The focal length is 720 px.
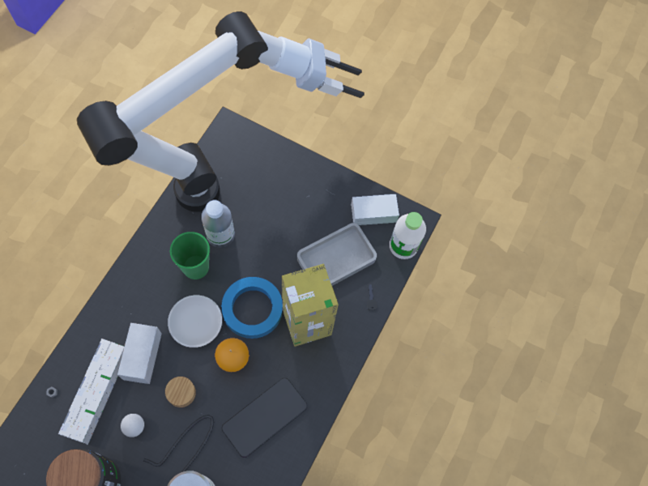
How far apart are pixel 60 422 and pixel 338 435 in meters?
0.84

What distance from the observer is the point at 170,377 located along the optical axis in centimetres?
131.0

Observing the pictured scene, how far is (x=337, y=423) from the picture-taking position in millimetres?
1923

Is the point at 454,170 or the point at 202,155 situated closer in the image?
the point at 202,155

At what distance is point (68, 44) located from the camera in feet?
7.63

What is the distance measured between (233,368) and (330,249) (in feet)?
1.00

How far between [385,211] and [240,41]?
1.403ft

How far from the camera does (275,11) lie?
7.907 ft

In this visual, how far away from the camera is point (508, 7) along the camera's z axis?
246.0 centimetres

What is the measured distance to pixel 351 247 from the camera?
1417 mm

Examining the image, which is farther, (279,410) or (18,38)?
(18,38)

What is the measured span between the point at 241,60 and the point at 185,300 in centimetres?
45.5

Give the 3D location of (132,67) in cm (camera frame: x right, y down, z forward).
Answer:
(-61.7, -56.5, 230.4)

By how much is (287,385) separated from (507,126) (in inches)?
52.58

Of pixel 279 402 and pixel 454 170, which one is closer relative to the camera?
pixel 279 402

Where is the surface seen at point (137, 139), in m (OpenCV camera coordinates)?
(-0.299, -0.166, 1.147)

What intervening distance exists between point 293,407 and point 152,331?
289mm

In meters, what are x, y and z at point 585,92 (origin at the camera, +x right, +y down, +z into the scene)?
(0.857, -0.493, 2.347)

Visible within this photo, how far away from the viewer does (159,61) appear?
2.32 m

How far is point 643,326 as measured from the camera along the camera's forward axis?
2.06 metres

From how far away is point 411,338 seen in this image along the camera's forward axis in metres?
2.02
